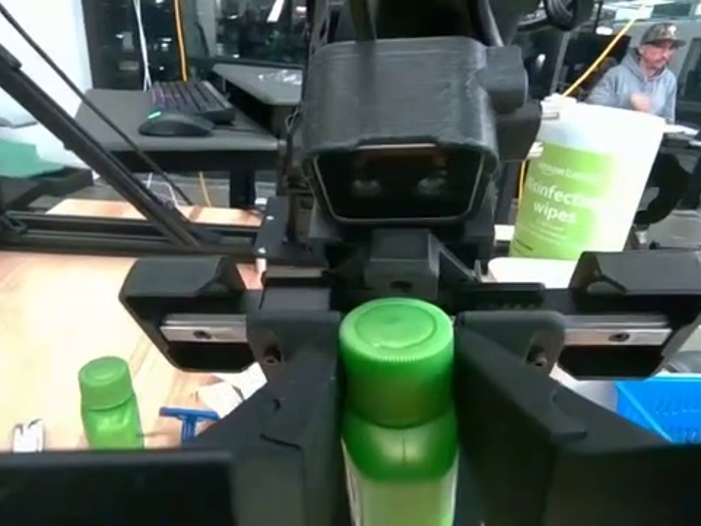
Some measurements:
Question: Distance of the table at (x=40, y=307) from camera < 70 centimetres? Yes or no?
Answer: Yes

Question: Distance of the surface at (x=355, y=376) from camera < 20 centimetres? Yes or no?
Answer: Yes

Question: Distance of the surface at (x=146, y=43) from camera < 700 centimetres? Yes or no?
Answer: Yes

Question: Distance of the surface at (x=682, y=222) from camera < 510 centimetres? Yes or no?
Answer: Yes

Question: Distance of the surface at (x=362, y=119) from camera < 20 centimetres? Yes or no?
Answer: Yes

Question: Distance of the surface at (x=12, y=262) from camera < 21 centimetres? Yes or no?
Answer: No

